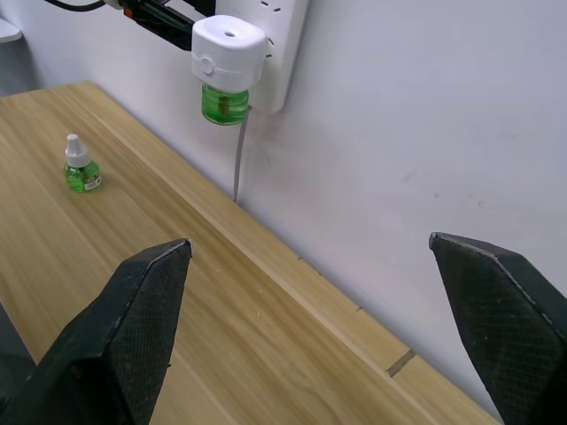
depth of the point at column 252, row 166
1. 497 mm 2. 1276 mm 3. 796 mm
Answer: 1
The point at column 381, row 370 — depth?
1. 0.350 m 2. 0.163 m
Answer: 1
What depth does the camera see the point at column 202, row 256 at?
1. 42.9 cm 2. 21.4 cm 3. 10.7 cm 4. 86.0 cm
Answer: 1
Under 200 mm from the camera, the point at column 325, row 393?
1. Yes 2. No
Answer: 2
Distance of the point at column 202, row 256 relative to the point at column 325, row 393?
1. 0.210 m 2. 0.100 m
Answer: 1
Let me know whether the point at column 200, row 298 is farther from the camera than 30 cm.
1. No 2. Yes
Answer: 2
